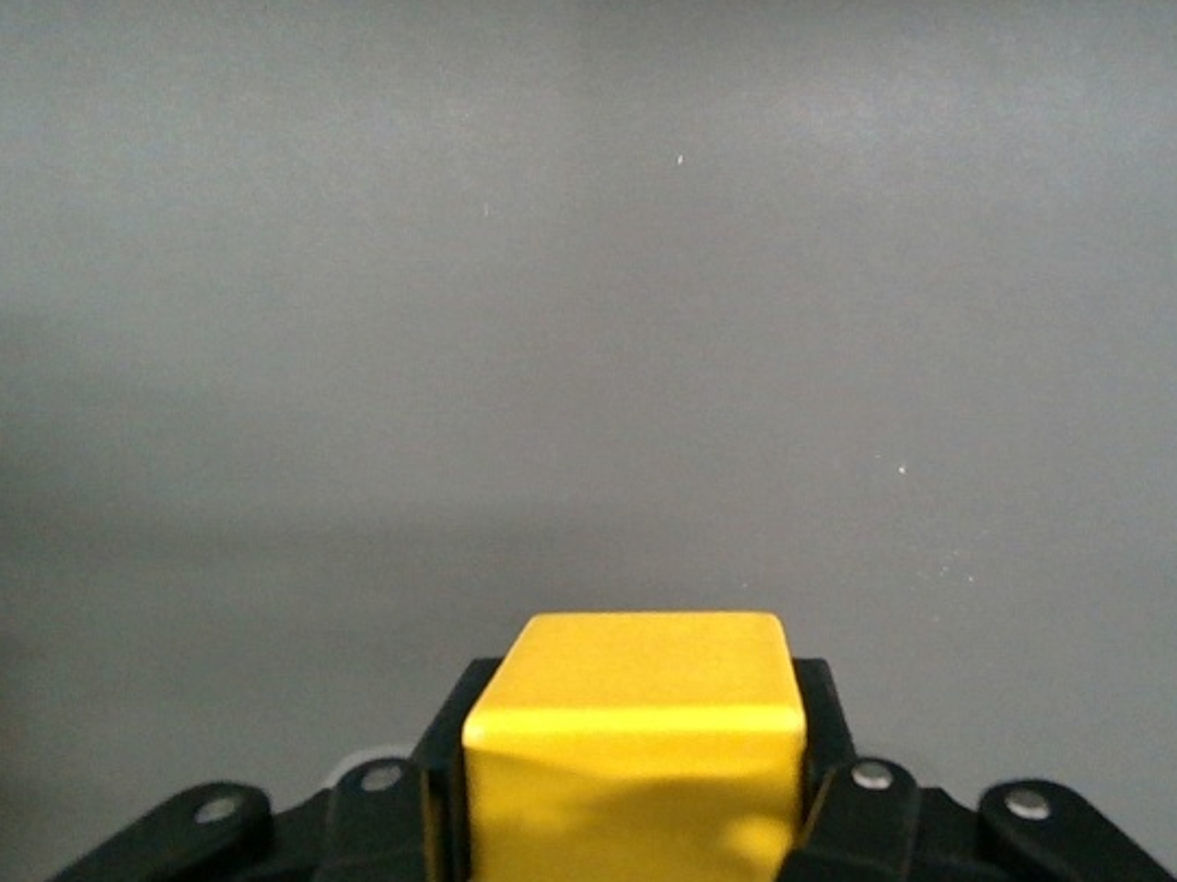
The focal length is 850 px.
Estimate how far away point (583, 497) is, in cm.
54.7
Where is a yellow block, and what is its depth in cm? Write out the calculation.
Location: (633, 740)
Edges: (467, 774), (799, 774)
Span in the image = 799 − 467 = 332 px
True span ≈ 4.8 cm
Distance = focal length × true span / span in the image = 850 × 4.8 / 332 = 12.3 cm
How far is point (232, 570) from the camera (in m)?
0.566
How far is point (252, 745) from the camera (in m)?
0.588
